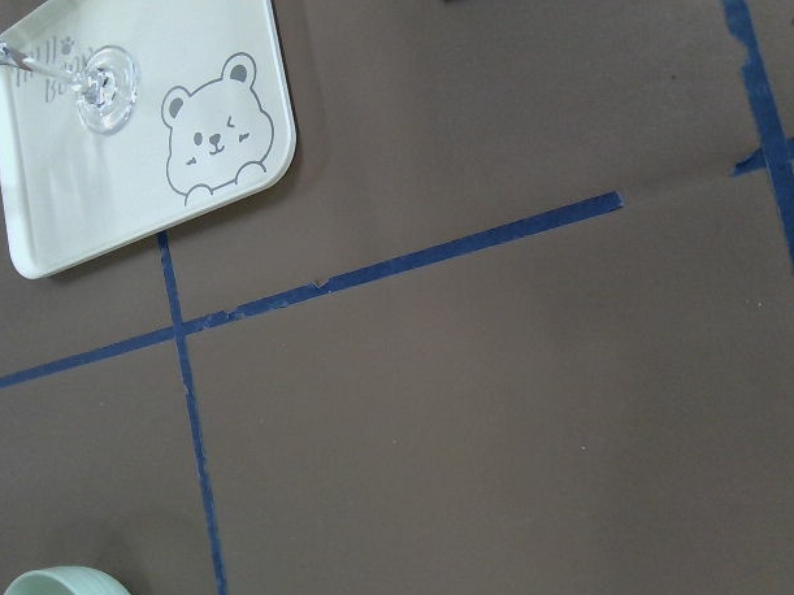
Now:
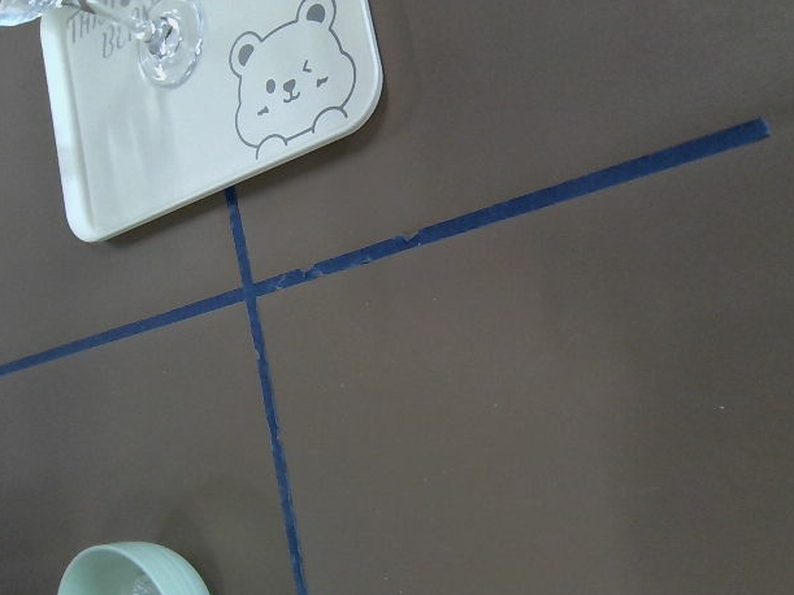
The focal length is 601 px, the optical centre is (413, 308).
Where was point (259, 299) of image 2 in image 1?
[187, 337]
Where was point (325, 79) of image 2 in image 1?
[247, 135]
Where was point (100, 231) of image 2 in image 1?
[42, 269]
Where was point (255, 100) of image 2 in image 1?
[184, 151]
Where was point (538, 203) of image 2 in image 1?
[431, 258]
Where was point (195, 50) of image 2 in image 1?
[131, 98]
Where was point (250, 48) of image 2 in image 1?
[179, 102]
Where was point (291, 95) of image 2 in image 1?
[216, 148]
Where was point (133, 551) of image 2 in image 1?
[66, 576]
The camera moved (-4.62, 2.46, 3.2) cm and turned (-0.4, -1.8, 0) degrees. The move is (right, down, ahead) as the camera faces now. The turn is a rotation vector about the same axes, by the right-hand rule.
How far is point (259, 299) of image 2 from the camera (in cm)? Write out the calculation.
In image 1: (187, 337)
Lens distortion: small
Without the rotation = (187, 337) rotated by (0.4, 1.8, 0) degrees = (208, 332)
Disparity in x = 208 − 259 = -51 px
Pixels from centre = 208 − 413 = -205 px
Depth = (focal length × move right − pixels from centre × move ahead) ÷ disparity = (601 × (-4.62) − (-205) × 3.2) ÷ (-51) = (-2776.62 − (-656)) ÷ (-51) = -2120.62 ÷ (-51) = 41.6 cm
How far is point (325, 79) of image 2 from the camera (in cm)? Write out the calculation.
In image 1: (247, 135)
Lens distortion: small
Without the rotation = (247, 135) rotated by (0.4, 1.8, 0) degrees = (267, 132)
Disparity in x = 267 − 325 = -58 px
Pixels from centre = 267 − 413 = -146 px
Depth = (focal length × move right − pixels from centre × move ahead) ÷ disparity = (601 × (-4.62) − (-146) × 3.2) ÷ (-58) = (-2776.62 − (-467.2)) ÷ (-58) = -2309.42 ÷ (-58) = 39.8 cm
